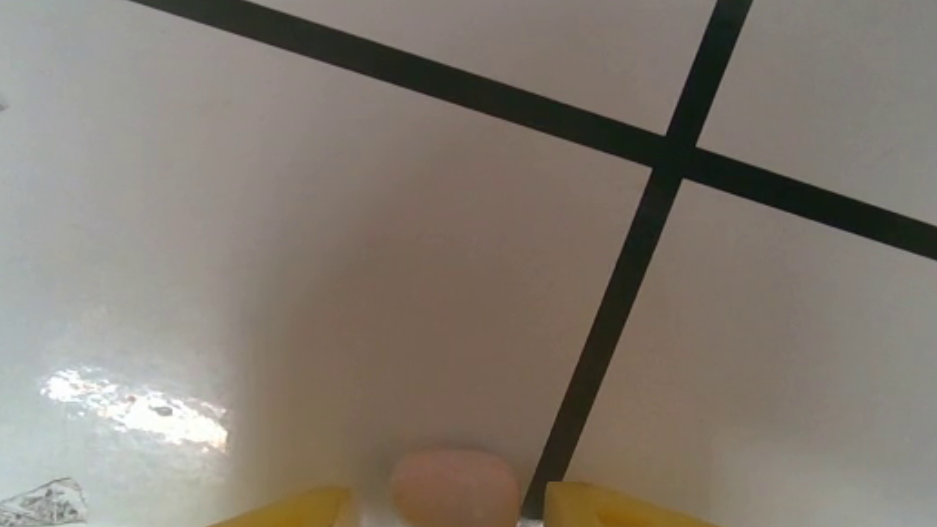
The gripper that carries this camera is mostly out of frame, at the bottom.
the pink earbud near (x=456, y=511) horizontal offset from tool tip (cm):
0.1 right
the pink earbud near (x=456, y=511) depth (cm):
9.2
